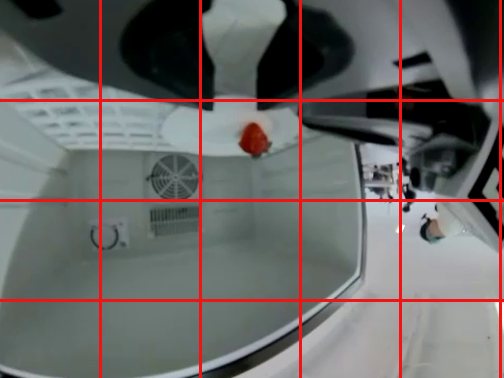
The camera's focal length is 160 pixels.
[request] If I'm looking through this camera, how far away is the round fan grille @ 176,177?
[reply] About 0.259 meters.
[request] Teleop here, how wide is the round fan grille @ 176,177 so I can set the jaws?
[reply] 0.085 meters
